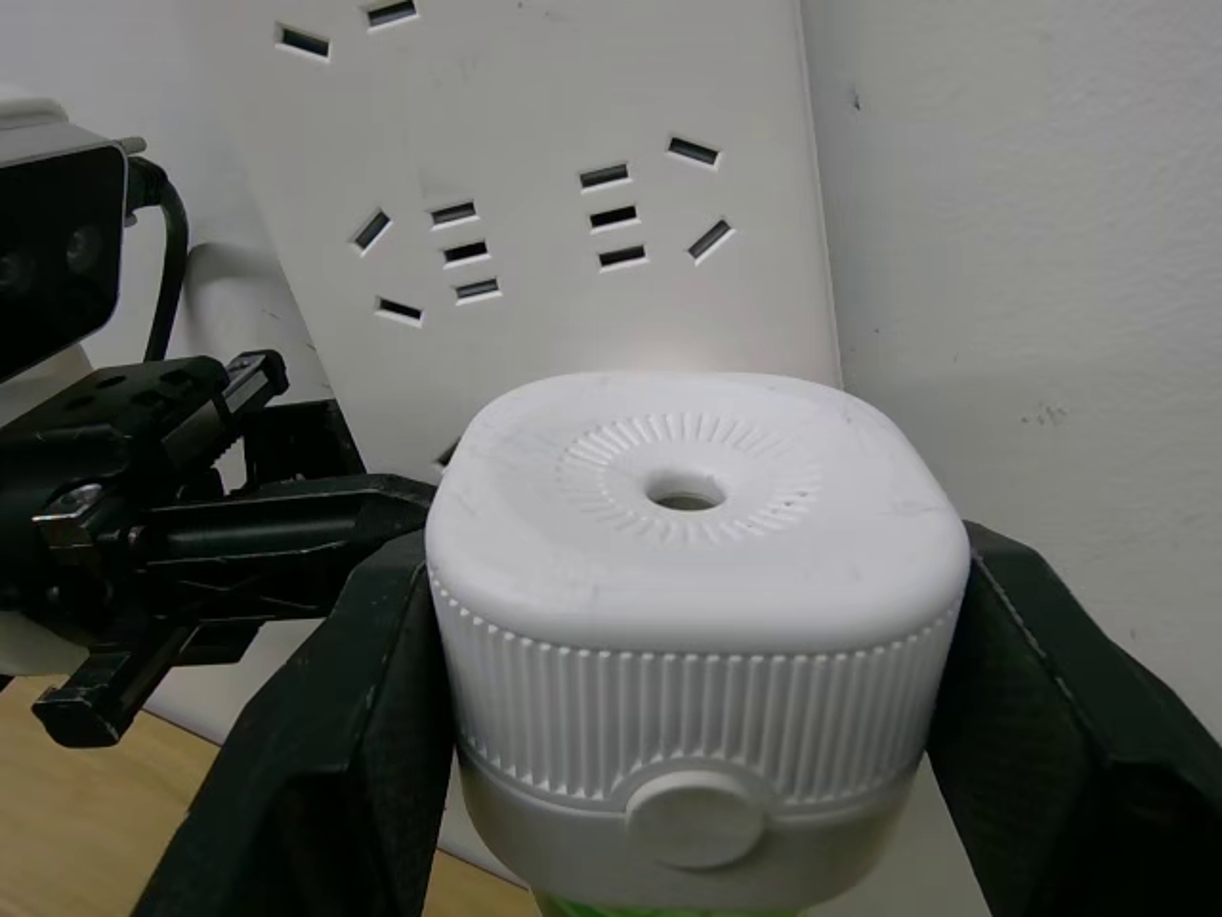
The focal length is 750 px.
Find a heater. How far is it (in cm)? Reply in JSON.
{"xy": [690, 554], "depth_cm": 7.1}
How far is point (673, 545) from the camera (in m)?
0.07
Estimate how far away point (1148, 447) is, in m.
0.14
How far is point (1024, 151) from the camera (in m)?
0.12
